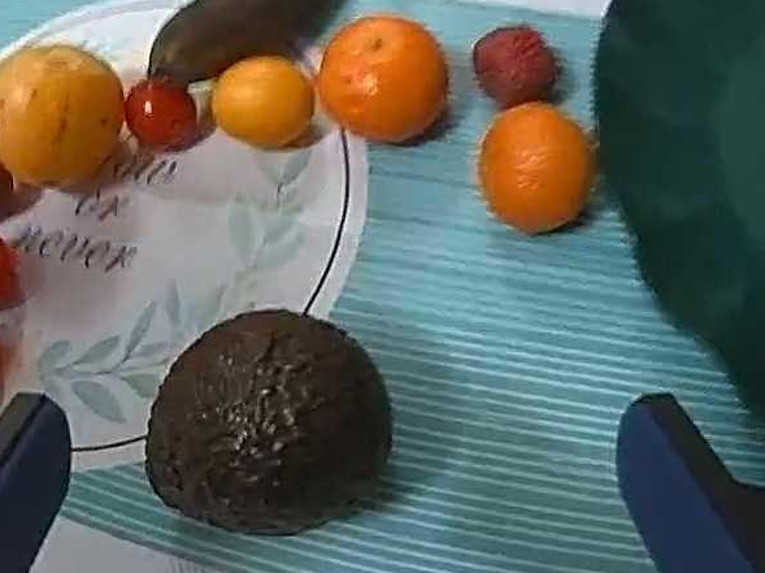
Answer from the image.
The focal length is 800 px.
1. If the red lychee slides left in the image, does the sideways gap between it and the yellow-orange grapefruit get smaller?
yes
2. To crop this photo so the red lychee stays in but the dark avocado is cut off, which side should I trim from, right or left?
left
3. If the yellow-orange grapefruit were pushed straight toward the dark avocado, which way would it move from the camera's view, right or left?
right
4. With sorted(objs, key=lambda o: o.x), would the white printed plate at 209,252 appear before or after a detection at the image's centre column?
before
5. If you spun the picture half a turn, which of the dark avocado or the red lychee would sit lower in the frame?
the red lychee
